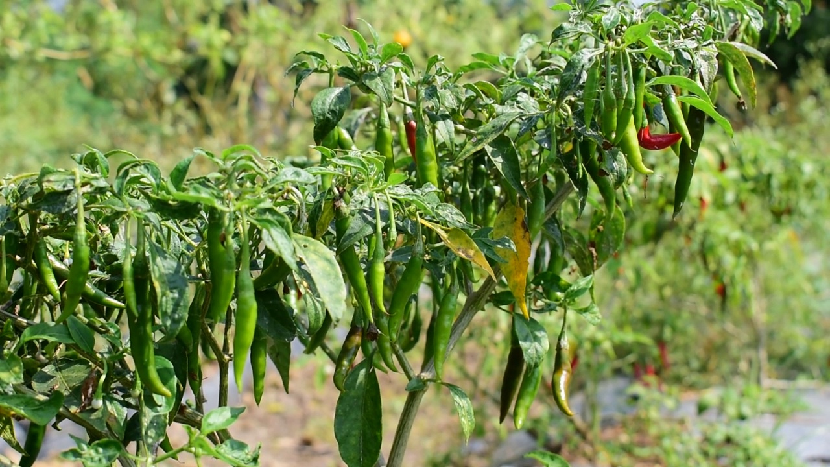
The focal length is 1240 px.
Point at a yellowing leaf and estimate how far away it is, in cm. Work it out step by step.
Position in the image: (518, 257)
Edge pixels: (509, 203), (525, 318)
Size in the image = sqrt((525 - 509)^2 + (318 - 203)^2) = 116 px
Real size: about 7.1 cm
Distance = focal length * real size / size in the image = 1240 * 7.1 / 116 = 75.9 cm
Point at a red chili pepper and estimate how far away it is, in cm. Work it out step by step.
Position in the image: (411, 133)
Edge pixels: (408, 109), (415, 163)
Size in the image = sqrt((415 - 408)^2 + (163 - 109)^2) = 54 px
Real size: about 3.4 cm
Distance = focal length * real size / size in the image = 1240 * 3.4 / 54 = 78.1 cm
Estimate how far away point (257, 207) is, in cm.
60.7
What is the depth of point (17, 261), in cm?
68.0
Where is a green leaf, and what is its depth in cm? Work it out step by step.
Position in the image: (169, 288)
Edge pixels: (154, 239), (177, 333)
Size in the image = sqrt((177 - 154)^2 + (333 - 239)^2) = 97 px
Real size: about 4.8 cm
Distance = focal length * real size / size in the image = 1240 * 4.8 / 97 = 61.4 cm
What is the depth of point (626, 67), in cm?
70.6
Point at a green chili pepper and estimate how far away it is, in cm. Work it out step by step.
Position in the image: (243, 307)
Edge pixels: (240, 389), (243, 213)
Size in the image = sqrt((243 - 240)^2 + (389 - 213)^2) = 176 px
Real size: about 8.7 cm
Distance = focal length * real size / size in the image = 1240 * 8.7 / 176 = 61.3 cm
